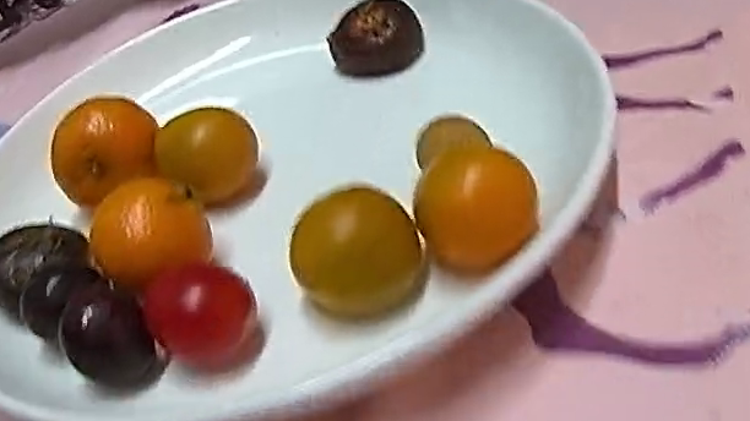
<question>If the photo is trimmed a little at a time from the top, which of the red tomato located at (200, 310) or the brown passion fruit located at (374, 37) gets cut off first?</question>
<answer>the brown passion fruit</answer>
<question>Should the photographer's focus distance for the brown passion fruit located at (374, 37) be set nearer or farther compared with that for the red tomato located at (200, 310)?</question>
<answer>farther</answer>
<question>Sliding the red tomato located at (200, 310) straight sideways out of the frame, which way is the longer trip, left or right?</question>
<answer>right</answer>
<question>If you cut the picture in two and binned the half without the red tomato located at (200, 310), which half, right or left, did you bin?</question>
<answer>right</answer>
